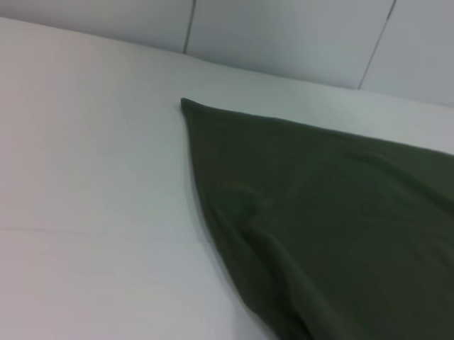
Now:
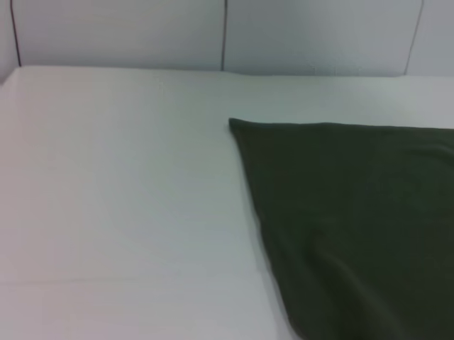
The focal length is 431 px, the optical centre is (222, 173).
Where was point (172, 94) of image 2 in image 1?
[127, 66]
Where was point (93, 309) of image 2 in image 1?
out of view
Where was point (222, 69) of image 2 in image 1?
[184, 52]
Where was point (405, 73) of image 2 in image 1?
[359, 87]
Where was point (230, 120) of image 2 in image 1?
[183, 99]
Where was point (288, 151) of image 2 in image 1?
[236, 138]
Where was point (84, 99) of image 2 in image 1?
[32, 54]
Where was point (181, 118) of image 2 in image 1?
[133, 90]
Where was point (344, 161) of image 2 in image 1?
[288, 155]
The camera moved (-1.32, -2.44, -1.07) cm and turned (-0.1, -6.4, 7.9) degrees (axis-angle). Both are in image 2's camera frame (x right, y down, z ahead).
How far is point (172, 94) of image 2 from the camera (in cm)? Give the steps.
Same point in image 1: (127, 66)
Lens distortion: small
Corrected for the turn = (127, 66) rotated by (0.1, 6.4, -7.9) degrees = (163, 78)
Shift in y = 78 - 94 = -16 px
Pixels from centre = 78 - 173 = -95 px
Depth = (focal length * move down - pixels from centre * move ahead) / shift = (431 * (-2.44) - (-95) * (-1.07)) / (-16) = (-1051.64 - 101.65) / (-16) = -1153.29 / (-16) = 72.1 cm
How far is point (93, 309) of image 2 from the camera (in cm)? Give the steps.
Same point in image 1: out of view, so can't triangulate
Depth ~ 30.6 cm
